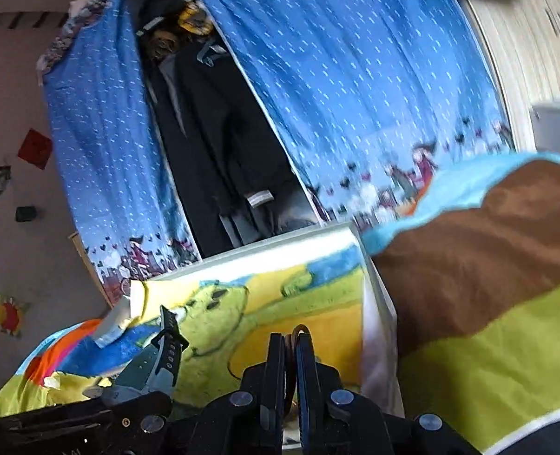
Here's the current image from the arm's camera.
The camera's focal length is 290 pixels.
Is point [497, 239] more in the foreground than point [337, 440]? -> No.
So how far away from us is point [85, 293] in this picture (millimeters)? Tell me briefly. -> Point [85, 293] sits 1980 mm from the camera.
is point [330, 124] closer than 1700 mm to the camera -> Yes.
Give an estimate of the distance between point [337, 440] and point [482, 322]. Measure in millimeters. Tell me briefly. -> The vector from point [337, 440] to point [482, 322] has a length of 159 mm.
If I drew a straight line from point [85, 293] to point [113, 59], how long would it be (millimeters)? Tell me briefly. -> The direct distance between point [85, 293] and point [113, 59] works out to 1974 mm.
Point [330, 124] is how far from point [497, 239] (millimeters)? Tell me briefly. -> The distance from point [497, 239] to point [330, 124] is 614 mm.
